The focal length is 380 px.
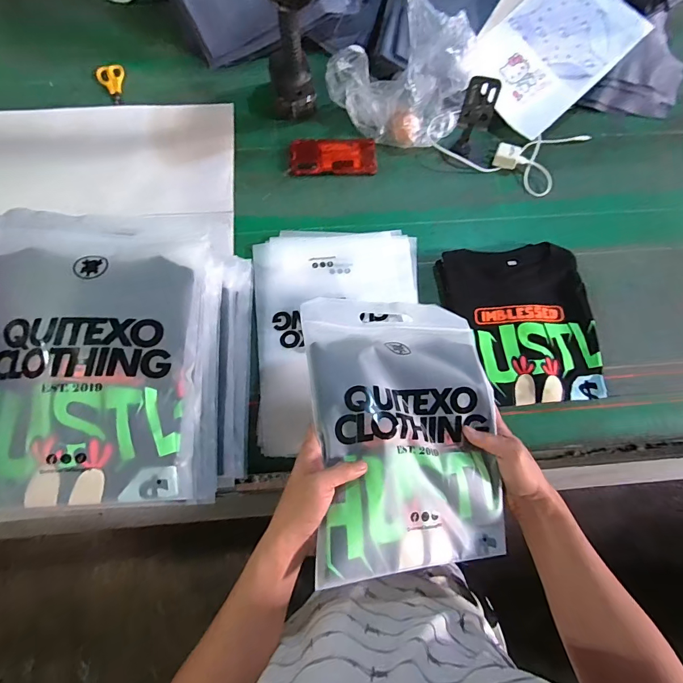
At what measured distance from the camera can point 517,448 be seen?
43.4 cm

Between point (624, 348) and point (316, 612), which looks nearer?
point (316, 612)

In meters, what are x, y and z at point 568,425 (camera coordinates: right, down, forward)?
(0.363, 0.134, 0.614)

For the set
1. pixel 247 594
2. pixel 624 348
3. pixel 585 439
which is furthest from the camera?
pixel 624 348

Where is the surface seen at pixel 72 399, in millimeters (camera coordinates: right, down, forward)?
(-283, 61, 403)

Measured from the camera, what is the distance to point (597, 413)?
2.028 feet

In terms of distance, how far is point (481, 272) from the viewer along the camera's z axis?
2.211ft

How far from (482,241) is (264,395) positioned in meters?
0.49

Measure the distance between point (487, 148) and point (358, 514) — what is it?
738 mm

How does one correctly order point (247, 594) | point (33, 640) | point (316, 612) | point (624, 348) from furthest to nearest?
point (33, 640) > point (624, 348) > point (316, 612) > point (247, 594)

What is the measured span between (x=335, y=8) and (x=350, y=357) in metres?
0.76

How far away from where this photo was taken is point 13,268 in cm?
43.7

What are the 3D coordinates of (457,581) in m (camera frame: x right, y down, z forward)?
(0.178, 0.368, 0.586)

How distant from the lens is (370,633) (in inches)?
14.44

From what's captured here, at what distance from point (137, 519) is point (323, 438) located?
304mm

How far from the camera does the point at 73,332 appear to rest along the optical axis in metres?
0.42

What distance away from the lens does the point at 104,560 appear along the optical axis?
1.43 m

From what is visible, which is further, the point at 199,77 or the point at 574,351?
the point at 199,77

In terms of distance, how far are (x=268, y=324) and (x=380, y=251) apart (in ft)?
0.80

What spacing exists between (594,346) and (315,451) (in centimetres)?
50.6

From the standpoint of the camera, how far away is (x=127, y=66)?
0.81 m

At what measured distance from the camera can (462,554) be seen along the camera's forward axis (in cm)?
44.3

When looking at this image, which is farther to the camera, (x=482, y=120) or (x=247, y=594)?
(x=482, y=120)
